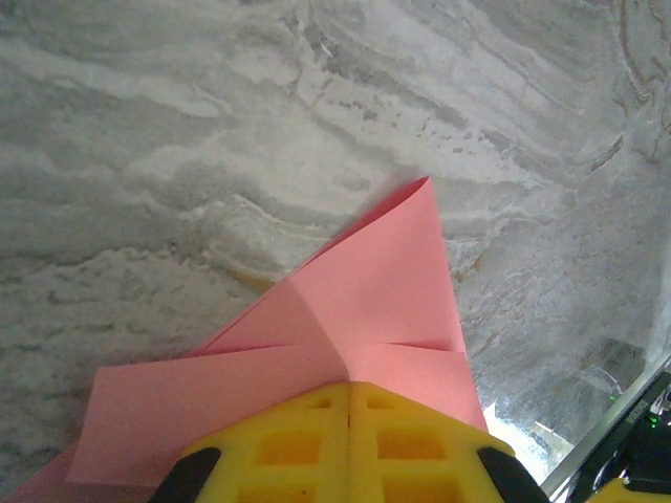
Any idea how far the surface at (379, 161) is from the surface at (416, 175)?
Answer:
approx 1.2 centimeters
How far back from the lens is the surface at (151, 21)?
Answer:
It's 4.7 centimeters away.
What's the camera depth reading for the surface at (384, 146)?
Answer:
Roughly 7.7 centimeters.
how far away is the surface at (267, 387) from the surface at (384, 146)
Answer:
They're about 4.9 centimeters apart.
